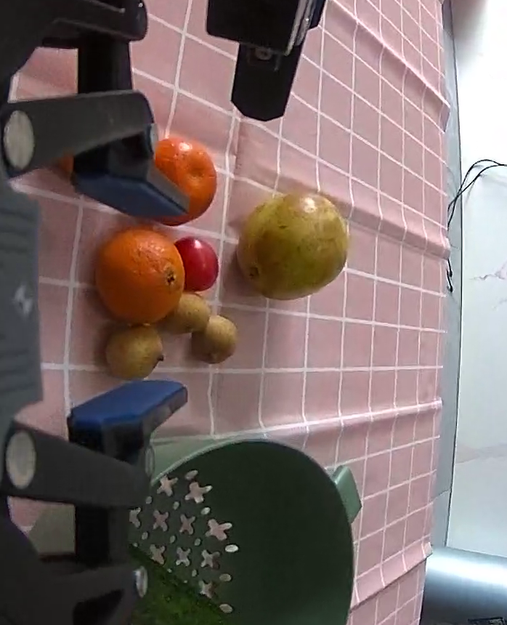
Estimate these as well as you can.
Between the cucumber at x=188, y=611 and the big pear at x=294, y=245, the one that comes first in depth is the cucumber.
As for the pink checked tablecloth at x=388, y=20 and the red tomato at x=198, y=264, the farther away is the pink checked tablecloth.
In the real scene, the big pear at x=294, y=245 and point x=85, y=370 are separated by 12.6cm, point to point.
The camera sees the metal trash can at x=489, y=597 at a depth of 128.4cm.
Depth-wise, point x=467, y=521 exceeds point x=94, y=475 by 150.7cm.
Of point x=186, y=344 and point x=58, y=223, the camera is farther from point x=186, y=344.
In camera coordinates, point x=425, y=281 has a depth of 52.7cm.
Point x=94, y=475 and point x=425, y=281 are 49.3cm apart.
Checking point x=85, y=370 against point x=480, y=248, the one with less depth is point x=85, y=370.
